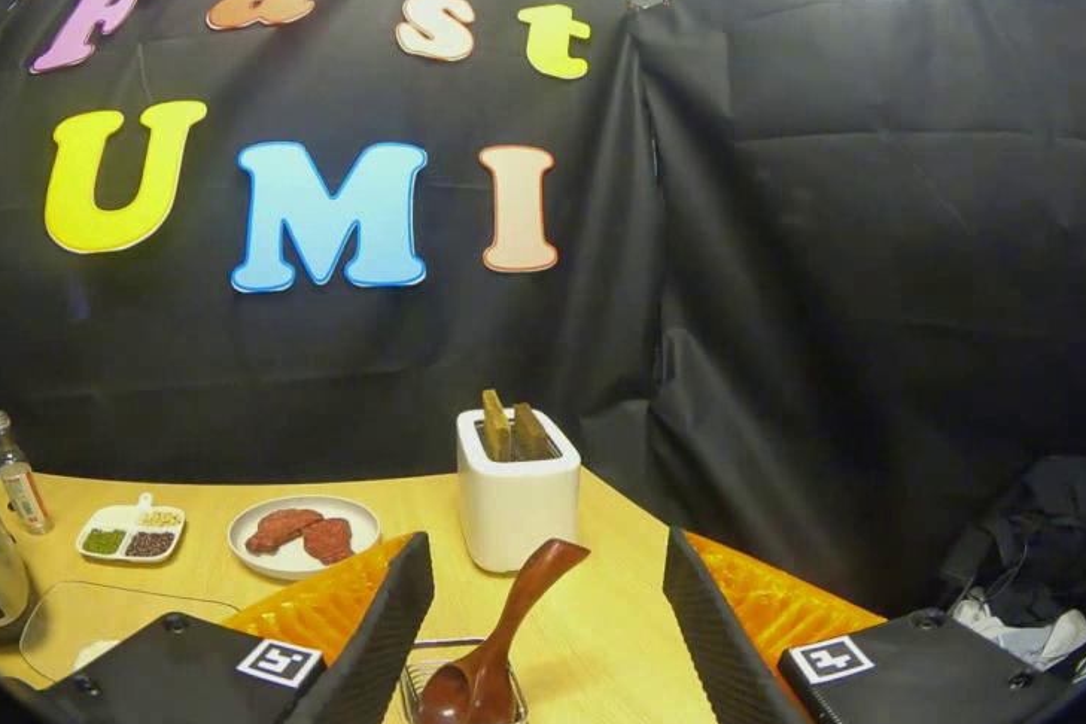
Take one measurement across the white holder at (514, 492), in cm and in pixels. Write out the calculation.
Real span ≈ 12.4 cm
Opposite edges: (460, 492), (577, 485)
Apparent span = √((577 − 460)² + (492 − 485)²) = 117 px
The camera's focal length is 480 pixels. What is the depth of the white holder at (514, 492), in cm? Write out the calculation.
Depth = focal length × real span / apparent span = 480 × 12.4 / 117 = 50.9 cm
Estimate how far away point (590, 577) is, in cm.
49.4
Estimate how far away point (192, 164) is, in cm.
61.3
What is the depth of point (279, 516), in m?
0.536
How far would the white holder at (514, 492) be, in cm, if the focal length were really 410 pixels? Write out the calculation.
Depth = focal length × real span / apparent span = 410 × 12.4 / 117 = 43.5 cm
